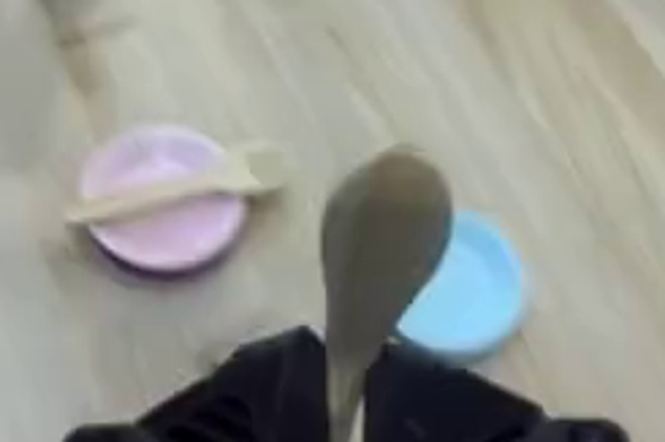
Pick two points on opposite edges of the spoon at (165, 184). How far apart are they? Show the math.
Real size: about 10.2 cm
Endpoints: (90, 198), (285, 163)
Size in pixels = sqrt((285 - 90)^2 + (198 - 163)^2) = 198 px
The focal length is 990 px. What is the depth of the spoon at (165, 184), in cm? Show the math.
Depth = focal length * real size / size in pixels = 990 * 10.2 / 198 = 51.0 cm
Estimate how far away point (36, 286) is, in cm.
47.4
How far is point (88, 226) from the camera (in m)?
0.480
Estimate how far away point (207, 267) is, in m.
0.491
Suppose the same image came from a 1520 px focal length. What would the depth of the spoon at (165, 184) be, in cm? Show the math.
Depth = focal length * real size / size in pixels = 1520 * 10.2 / 198 = 78.3 cm
